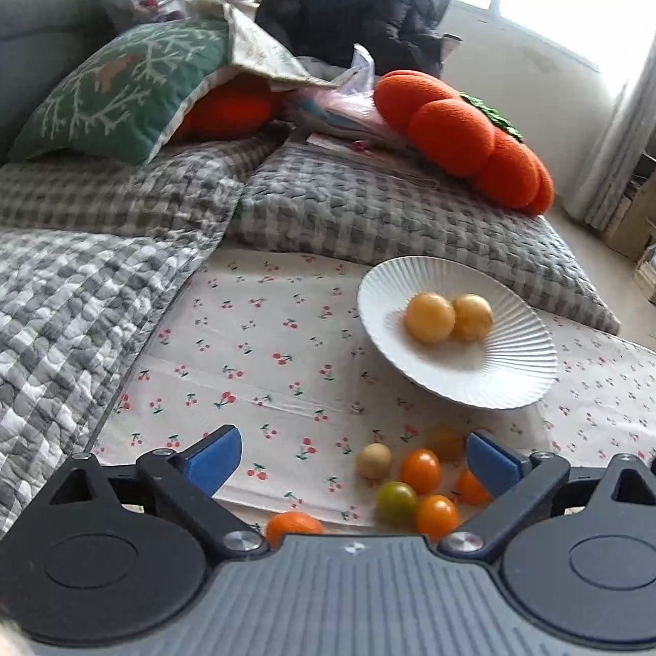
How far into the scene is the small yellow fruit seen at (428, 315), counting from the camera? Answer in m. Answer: 0.350 meters.
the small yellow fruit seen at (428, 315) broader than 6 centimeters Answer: No.
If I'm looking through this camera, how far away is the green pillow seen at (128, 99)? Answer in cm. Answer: 33.6 centimeters.
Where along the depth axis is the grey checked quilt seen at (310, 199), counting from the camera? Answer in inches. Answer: 16.7 inches.
